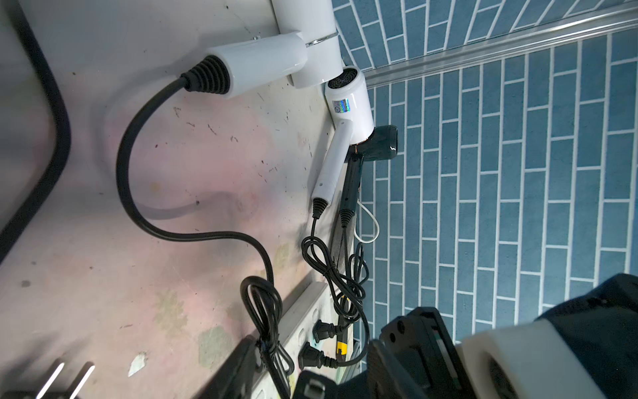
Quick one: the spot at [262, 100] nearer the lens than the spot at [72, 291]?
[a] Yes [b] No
[b] No

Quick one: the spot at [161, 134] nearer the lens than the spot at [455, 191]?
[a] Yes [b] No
[a] Yes

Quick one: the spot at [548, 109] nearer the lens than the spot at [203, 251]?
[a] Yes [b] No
[b] No

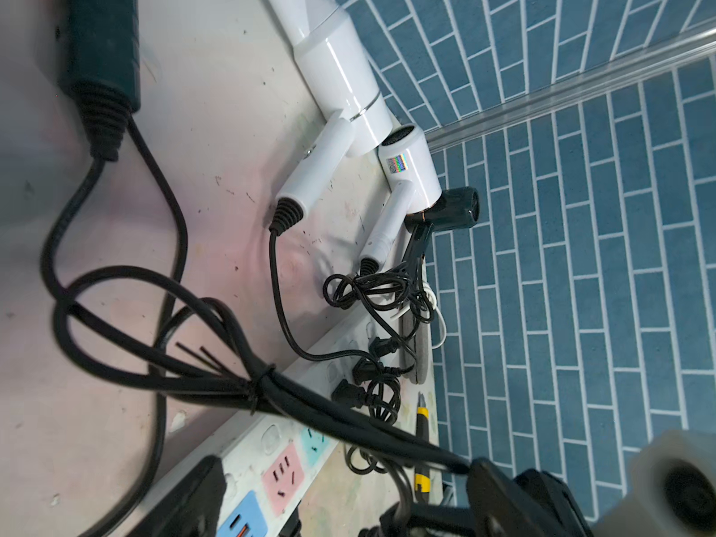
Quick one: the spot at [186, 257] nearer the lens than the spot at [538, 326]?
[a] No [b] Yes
[b] Yes

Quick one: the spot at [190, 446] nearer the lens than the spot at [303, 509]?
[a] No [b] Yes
[b] Yes

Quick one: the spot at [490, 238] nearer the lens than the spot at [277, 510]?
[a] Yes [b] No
[b] No

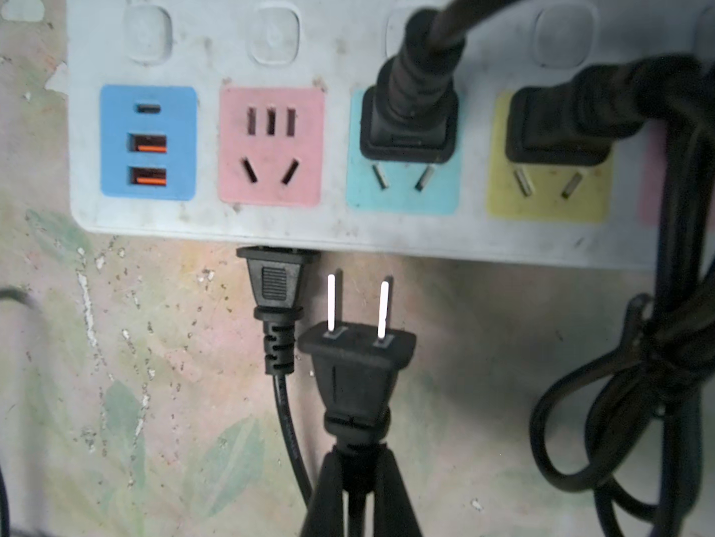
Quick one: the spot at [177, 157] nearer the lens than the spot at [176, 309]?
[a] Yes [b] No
[a] Yes

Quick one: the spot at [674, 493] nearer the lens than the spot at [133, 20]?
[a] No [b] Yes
[b] Yes

